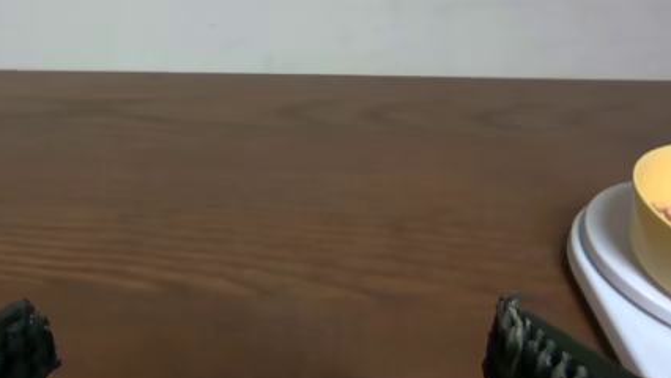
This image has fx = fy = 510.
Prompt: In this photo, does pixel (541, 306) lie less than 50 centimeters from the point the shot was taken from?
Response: yes

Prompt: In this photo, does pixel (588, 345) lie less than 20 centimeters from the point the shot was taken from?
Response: no

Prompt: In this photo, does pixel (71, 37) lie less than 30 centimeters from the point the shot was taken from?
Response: no

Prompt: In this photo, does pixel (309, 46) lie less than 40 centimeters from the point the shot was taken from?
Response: no

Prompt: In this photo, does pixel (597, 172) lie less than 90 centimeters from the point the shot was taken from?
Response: yes

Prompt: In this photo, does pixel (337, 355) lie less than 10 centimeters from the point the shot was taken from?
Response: no

